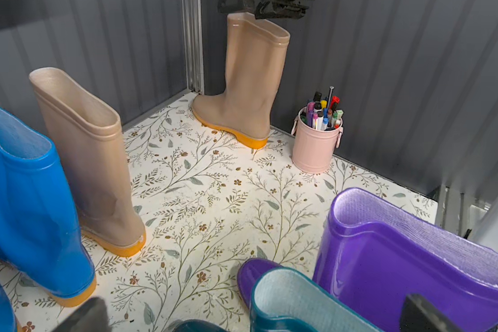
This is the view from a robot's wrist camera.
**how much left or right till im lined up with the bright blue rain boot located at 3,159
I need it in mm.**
Close to 242 mm left.

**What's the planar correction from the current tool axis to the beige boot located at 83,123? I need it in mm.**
You'd move 189 mm left and 51 mm down.

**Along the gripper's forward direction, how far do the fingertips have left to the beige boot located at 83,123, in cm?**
24.7 cm ahead.

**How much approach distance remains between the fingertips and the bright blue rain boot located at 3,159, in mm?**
Roughly 190 mm.

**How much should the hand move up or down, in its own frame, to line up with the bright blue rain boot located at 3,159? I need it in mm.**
Shift 61 mm down.

